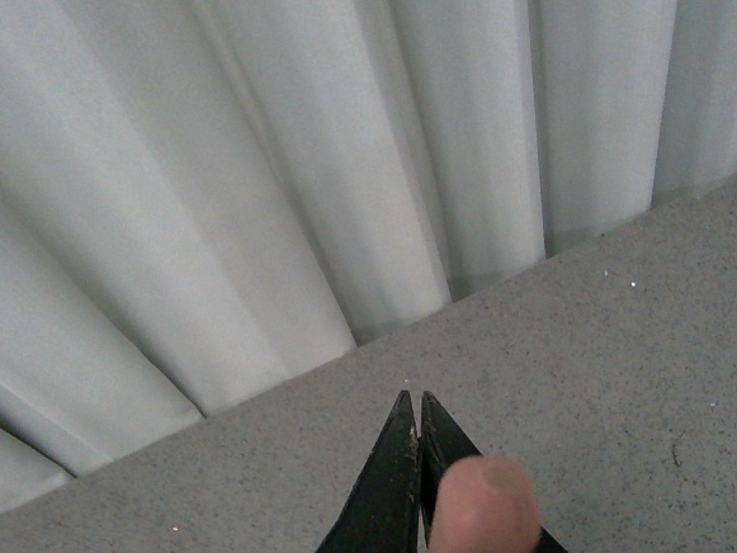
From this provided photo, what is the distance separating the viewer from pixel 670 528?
0.318 meters

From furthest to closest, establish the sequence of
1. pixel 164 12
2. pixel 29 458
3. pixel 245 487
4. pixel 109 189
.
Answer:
pixel 29 458, pixel 245 487, pixel 109 189, pixel 164 12

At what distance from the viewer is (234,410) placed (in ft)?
1.590

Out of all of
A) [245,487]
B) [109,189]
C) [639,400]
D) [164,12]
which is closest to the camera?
[164,12]

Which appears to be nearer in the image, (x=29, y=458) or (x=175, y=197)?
(x=175, y=197)

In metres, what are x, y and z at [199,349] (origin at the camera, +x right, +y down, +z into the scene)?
(-0.156, 0.068, 0.462)

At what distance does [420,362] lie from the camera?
0.466 m

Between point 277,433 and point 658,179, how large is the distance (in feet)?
1.596

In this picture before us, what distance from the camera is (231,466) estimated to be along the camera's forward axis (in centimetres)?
44.1

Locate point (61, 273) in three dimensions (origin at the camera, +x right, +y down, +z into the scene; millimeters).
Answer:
(-230, -2, 373)

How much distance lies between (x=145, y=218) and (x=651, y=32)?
16.59 inches

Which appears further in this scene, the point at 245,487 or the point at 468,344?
the point at 468,344

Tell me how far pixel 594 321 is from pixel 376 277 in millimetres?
203

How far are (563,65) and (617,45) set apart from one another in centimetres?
4.5

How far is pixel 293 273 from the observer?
1.418 feet

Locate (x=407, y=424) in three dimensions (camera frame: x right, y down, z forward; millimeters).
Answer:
(7, 26, 87)

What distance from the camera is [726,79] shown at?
48.8 cm

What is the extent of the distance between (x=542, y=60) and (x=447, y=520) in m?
0.472

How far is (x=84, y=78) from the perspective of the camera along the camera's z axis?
29.6cm

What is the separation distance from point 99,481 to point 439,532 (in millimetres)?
502

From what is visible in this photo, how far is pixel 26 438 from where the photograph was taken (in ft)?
1.492

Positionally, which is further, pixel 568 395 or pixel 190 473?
pixel 190 473

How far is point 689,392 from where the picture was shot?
1.236 feet
